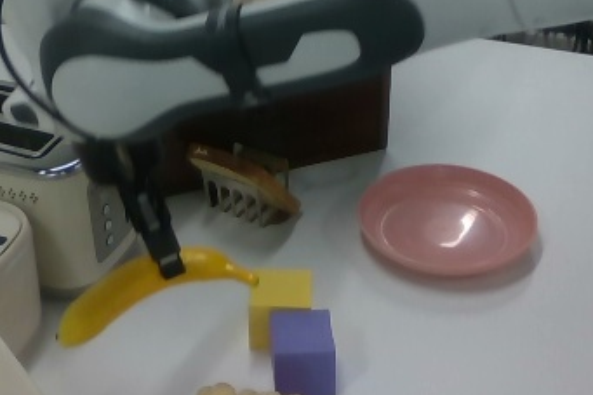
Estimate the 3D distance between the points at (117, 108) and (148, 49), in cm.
4.7
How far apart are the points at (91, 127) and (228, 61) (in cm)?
11.0
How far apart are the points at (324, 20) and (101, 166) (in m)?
0.300
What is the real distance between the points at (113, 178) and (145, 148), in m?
0.037
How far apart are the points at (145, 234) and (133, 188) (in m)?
0.039
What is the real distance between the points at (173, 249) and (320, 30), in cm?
34.1
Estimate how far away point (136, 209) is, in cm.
89.3
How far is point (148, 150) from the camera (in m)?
0.878
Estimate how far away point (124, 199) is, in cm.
91.4
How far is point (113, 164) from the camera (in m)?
0.871
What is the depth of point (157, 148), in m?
0.887
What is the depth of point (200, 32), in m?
0.660
